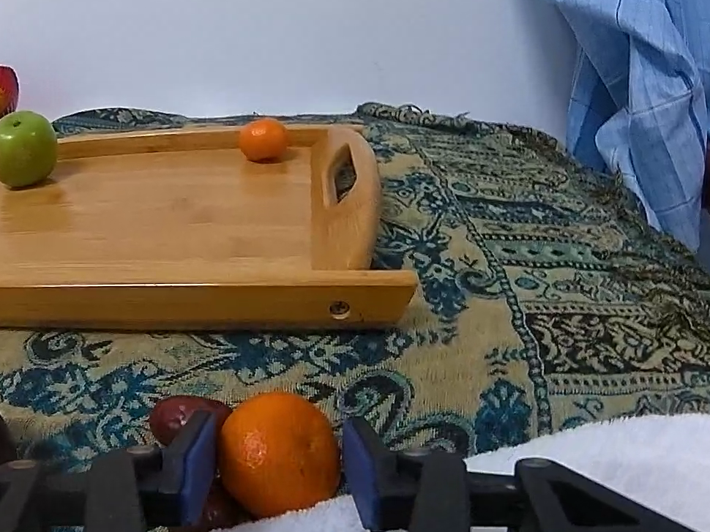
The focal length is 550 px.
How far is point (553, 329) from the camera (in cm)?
23.1
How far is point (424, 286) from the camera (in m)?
0.26
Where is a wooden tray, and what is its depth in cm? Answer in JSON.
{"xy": [94, 295], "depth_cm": 22.8}
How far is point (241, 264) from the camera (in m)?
0.27
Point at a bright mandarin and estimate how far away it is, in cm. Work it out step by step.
Location: (280, 454)
Opposite edges: (261, 393), (292, 511)
Size in the image = √((292 - 261)² + (511 - 393)²) = 122 px
Actual size ≈ 3.7 cm
Distance = focal length × actual size / size in the image = 550 × 3.7 / 122 = 16.7 cm
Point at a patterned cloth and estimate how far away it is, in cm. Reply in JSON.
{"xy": [504, 295], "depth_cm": 25.8}
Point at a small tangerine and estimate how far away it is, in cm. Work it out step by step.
Location: (263, 140)
Opposite edges: (237, 140), (289, 140)
Size in the image = 289 - 237 = 52 px
Actual size ≈ 3.9 cm
Distance = focal length × actual size / size in the image = 550 × 3.9 / 52 = 41.2 cm
